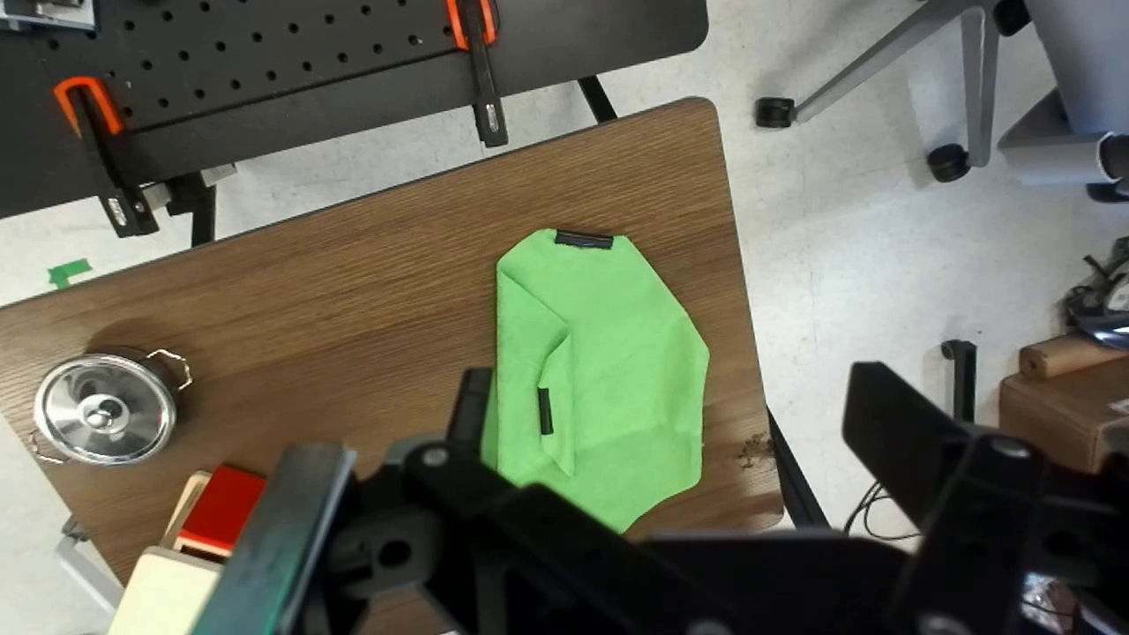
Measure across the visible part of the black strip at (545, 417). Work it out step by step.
True span ≈ 4.3 cm
Edge pixels: (543, 388), (547, 434)
Span in the image = √((547 − 543)² + (434 − 388)²) = 46 px
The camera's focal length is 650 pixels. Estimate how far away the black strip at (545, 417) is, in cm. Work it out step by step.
Distance = focal length × true span / span in the image = 650 × 4.3 / 46 = 60.8 cm
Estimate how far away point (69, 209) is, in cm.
113.1
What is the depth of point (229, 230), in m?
1.148
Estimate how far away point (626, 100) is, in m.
1.160
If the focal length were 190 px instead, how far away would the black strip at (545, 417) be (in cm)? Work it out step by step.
Distance = focal length × true span / span in the image = 190 × 4.3 / 46 = 17.8 cm
